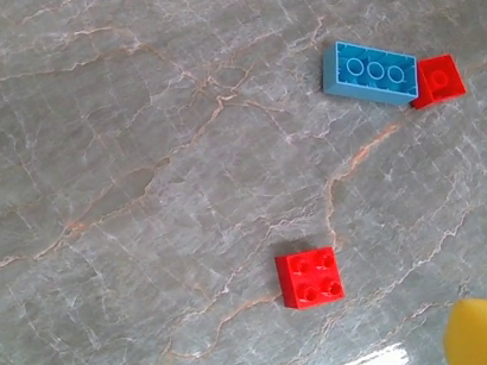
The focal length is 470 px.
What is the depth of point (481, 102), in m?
0.370
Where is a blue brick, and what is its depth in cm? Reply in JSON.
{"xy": [370, 74], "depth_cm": 32.1}
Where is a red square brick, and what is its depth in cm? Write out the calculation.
Location: (310, 278)
Edge pixels: (279, 285), (338, 272)
Apparent size = sqrt((338 - 279)^2 + (285 - 272)^2) = 60 px
Physical size ≈ 3.7 cm
Distance = focal length * physical size / apparent size = 470 * 3.7 / 60 = 29.0 cm
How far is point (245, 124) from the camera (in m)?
0.315
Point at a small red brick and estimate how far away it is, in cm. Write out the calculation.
Location: (438, 80)
Edge pixels: (425, 59), (440, 102)
Apparent size = sqrt((440 - 425)^2 + (102 - 59)^2) = 46 px
Physical size ≈ 3.3 cm
Distance = focal length * physical size / apparent size = 470 * 3.3 / 46 = 33.7 cm
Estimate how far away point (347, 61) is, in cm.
32.5
